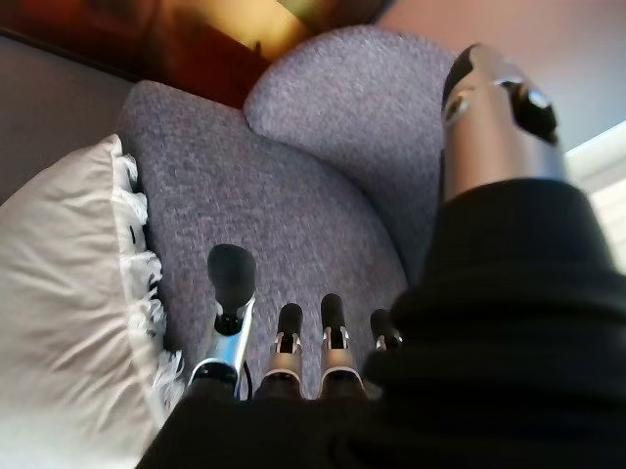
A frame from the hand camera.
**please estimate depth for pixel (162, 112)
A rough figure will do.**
47 cm

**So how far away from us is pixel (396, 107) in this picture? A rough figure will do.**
67 cm

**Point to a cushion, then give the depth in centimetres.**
(59, 294), 32 cm

